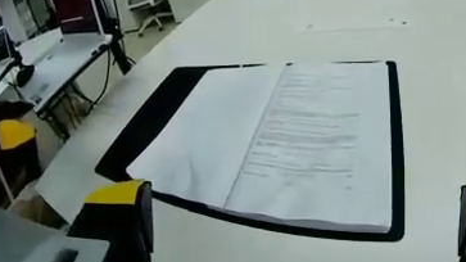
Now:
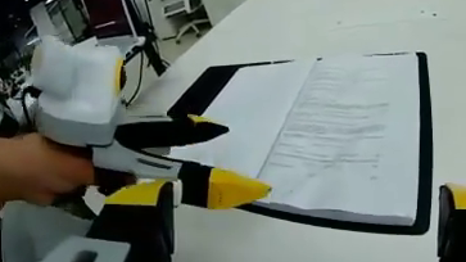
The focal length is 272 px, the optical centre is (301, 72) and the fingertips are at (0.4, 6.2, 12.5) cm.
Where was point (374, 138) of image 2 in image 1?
[346, 147]
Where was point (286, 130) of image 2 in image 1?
[259, 138]
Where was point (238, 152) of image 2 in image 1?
[211, 159]
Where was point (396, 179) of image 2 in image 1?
[369, 189]
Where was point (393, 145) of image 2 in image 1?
[365, 155]
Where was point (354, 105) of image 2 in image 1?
[325, 114]
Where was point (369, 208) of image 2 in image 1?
[345, 217]
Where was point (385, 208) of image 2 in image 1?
[360, 217]
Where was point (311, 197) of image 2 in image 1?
[288, 206]
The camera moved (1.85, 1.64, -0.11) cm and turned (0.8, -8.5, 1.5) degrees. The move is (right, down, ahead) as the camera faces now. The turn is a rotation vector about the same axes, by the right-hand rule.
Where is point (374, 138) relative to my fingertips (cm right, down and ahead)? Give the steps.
In image 1: (346, 147)
Lens distortion: small
Without the rotation = (346, 147) rotated by (-0.8, 8.5, -1.5) degrees = (391, 152)
Shift in x = 391 − 374 = 17 px
Pixels from centre = 391 − 301 = 90 px
Depth = (focal length × move right − pixels from centre × move ahead) ÷ shift = (272 × 1.85 − 90 × (-0.11)) ÷ 17 = (503.2 − (-9.9)) ÷ 17 = 513.1 ÷ 17 = 30.2 cm
Right of the camera ≈ 8.5 cm
Down from the camera ≈ 7.7 cm
From the fingertips = (right, down, depth) − fingertips = (8.5, 7.7, 30.2) − (0.4, 6.2, 12.5) = (8.1, 1.5, 17.7) cm
Is that point where the fingertips would close? no
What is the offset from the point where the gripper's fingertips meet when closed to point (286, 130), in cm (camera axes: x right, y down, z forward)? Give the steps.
In image 1: (259, 138)
Lens distortion: too large to triangulate
Estimated depth ≈ 36.9 cm
Right of the camera = (x − centre x) × depth ÷ focal length = (286 − 301) × 36.9 ÷ 272 = -2.0 cm
Down from the camera = (y − centre y) × depth ÷ focal length = (130 − 72) × 36.9 ÷ 272 = 7.9 cm
From the fingertips = (right, down, depth) − fingertips = (-2.0, 7.9, 36.9) − (0.4, 6.2, 12.5) = (-2.4, 1.7, 24.4) cm
Is that point where the fingertips would close? no
